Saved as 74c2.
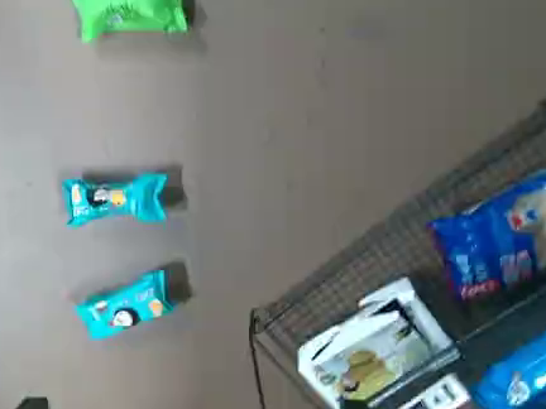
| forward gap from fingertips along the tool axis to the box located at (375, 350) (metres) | 0.371 |
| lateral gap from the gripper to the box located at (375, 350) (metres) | right 0.173 |
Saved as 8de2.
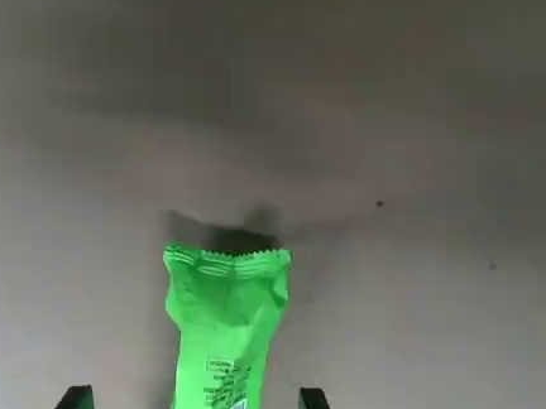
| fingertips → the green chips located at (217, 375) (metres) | 0.031 |
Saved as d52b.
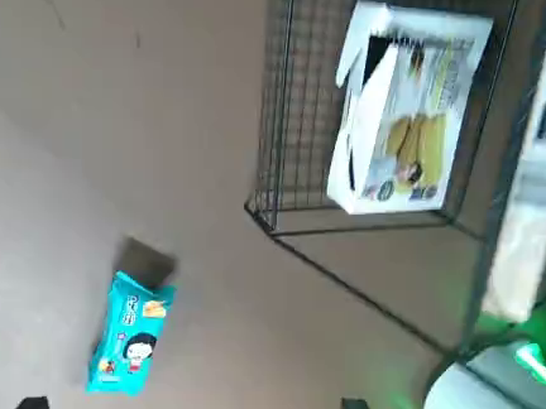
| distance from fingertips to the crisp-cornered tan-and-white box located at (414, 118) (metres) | 0.303 |
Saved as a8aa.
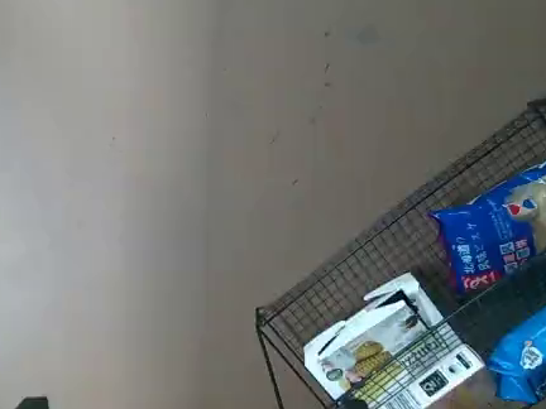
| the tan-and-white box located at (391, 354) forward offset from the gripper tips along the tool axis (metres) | 0.378 |
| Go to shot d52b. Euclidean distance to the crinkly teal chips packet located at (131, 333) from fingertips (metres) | 0.273 |
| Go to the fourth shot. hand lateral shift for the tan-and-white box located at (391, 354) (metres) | right 0.192 |
